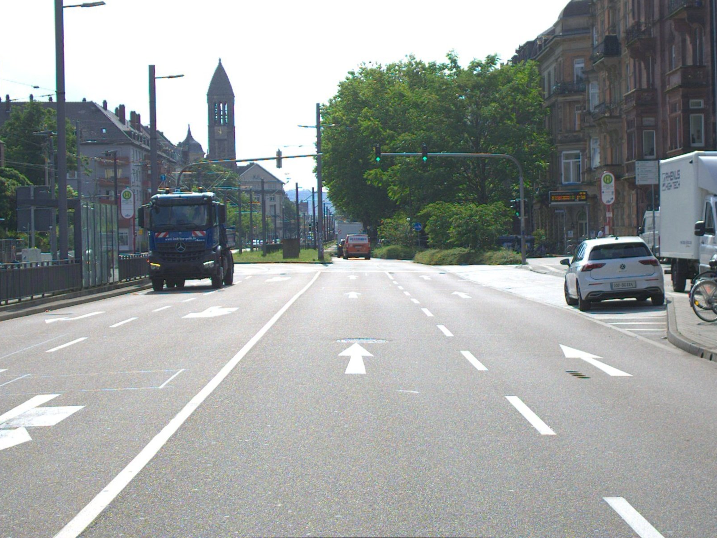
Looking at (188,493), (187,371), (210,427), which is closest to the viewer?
(188,493)

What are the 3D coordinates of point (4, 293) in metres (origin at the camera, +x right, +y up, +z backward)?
(-7.95, -0.54, -34.54)

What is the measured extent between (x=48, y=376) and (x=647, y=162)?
211 feet

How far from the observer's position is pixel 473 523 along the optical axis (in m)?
8.77

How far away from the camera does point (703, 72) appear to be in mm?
68779

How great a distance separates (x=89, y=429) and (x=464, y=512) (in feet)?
16.8

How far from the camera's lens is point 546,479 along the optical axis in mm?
10267

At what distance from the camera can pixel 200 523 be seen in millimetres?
8659

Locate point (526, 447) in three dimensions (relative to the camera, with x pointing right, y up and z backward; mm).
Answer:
(1301, -1368, -11882)

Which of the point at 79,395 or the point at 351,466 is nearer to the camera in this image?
the point at 351,466

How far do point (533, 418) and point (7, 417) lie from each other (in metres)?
4.92

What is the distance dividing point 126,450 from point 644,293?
2173 centimetres

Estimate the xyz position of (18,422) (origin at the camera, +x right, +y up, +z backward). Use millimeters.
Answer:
(-3088, -1382, -13969)

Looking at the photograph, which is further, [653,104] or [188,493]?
[653,104]

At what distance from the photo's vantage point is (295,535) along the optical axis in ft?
26.9

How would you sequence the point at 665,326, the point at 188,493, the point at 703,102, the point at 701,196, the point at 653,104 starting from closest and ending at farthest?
1. the point at 188,493
2. the point at 665,326
3. the point at 701,196
4. the point at 703,102
5. the point at 653,104

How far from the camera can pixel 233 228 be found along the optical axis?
2126 inches

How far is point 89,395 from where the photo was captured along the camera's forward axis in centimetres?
1626

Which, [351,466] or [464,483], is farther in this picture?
[351,466]

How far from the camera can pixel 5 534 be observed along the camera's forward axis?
843 centimetres

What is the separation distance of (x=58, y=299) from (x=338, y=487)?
3124 centimetres

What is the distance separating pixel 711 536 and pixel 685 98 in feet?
210

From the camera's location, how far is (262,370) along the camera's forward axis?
60.0 feet
